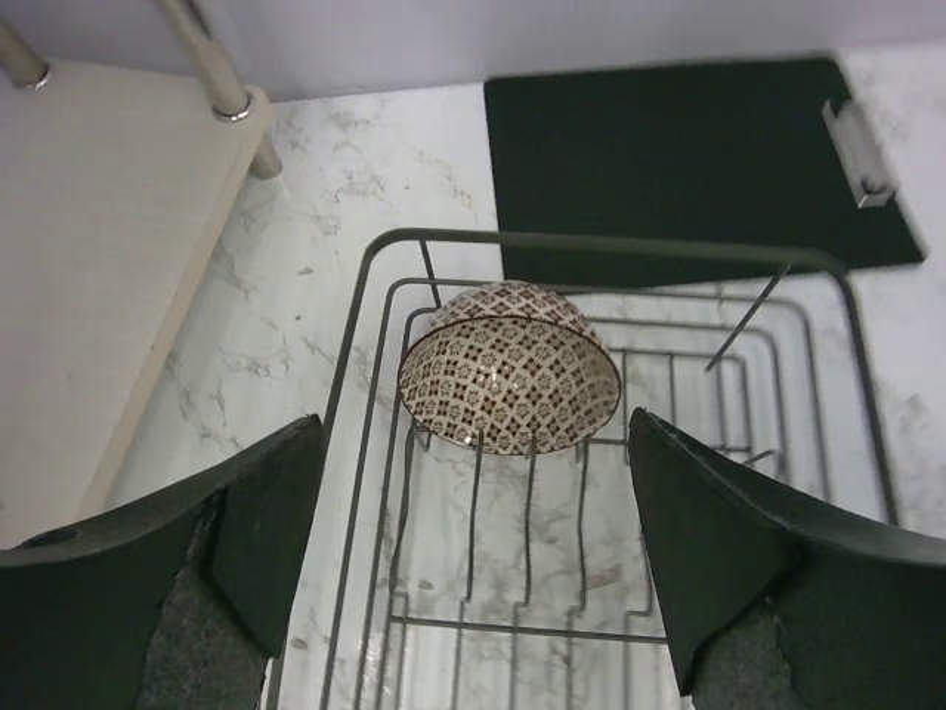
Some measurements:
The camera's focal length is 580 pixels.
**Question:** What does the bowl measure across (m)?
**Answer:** 0.111 m

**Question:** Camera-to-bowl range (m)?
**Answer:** 0.347 m

